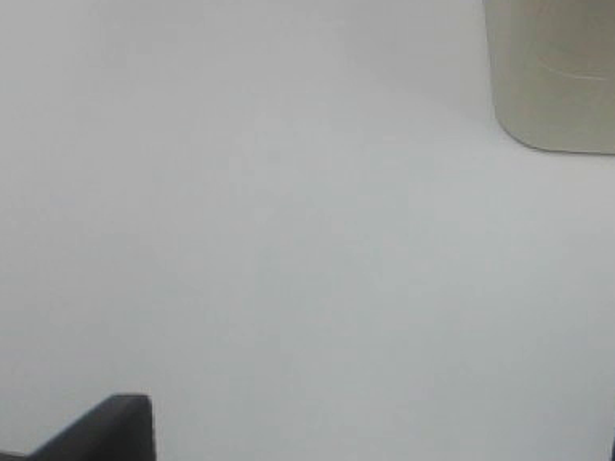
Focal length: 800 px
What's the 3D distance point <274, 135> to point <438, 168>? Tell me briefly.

About 3.8 in, straight-line.

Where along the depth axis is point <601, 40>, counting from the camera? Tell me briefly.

Close to 14.5 in.

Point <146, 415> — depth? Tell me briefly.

Around 4.6 in.

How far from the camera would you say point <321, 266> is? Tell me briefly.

Roughly 16.5 in from the viewpoint.

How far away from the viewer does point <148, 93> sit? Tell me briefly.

It's about 19.0 in away.

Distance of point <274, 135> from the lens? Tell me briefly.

18.4 in from the camera.

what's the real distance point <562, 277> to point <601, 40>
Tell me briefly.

That's roughly 4.8 in.

